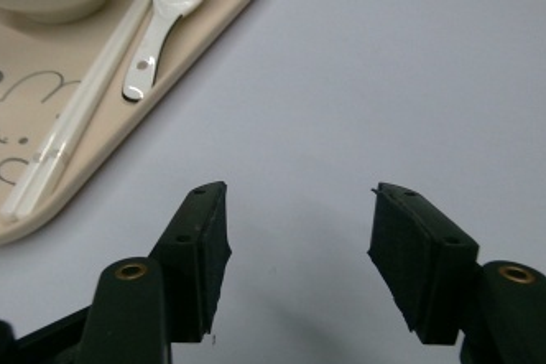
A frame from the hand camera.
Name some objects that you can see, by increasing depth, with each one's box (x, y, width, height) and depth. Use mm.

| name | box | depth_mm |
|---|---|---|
| white chopstick | [0, 0, 151, 221] | 171 |
| white spoon | [123, 0, 79, 102] | 199 |

